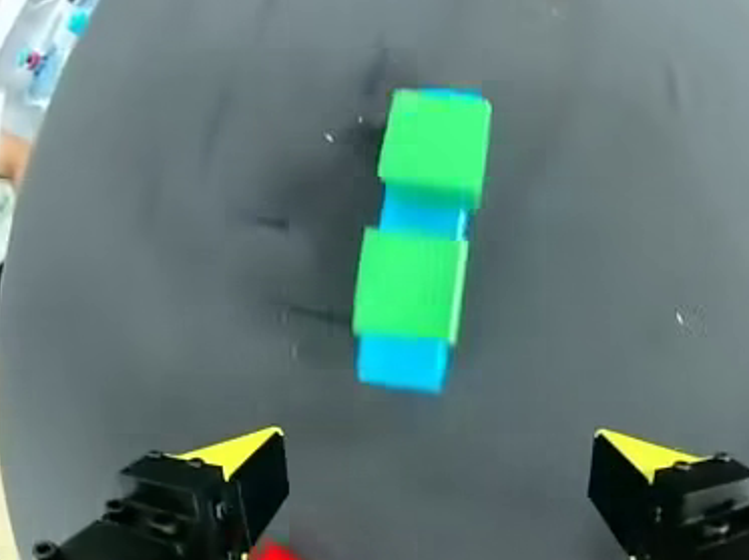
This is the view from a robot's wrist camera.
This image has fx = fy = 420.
the green cube located at 410,277 breadth ... 0.030 m
the green cube located at 410,277 z distance from camera ... 0.118 m
